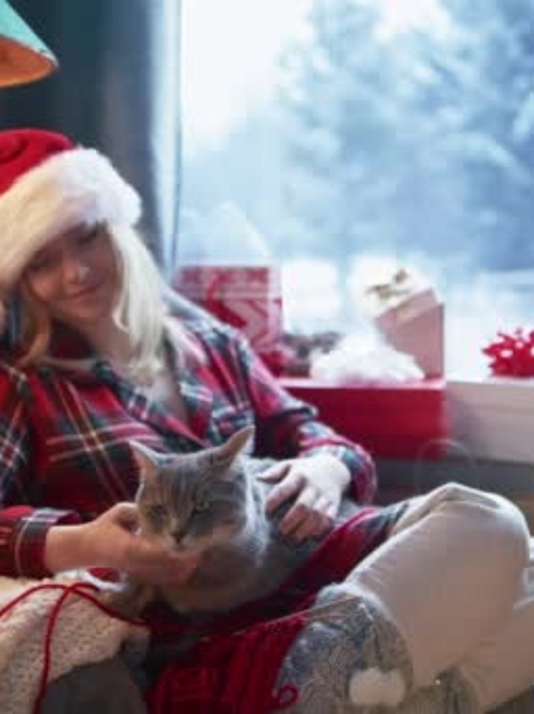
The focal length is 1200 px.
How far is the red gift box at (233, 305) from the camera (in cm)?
226.4
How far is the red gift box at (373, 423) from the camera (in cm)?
215.6
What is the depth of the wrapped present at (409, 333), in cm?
226.4
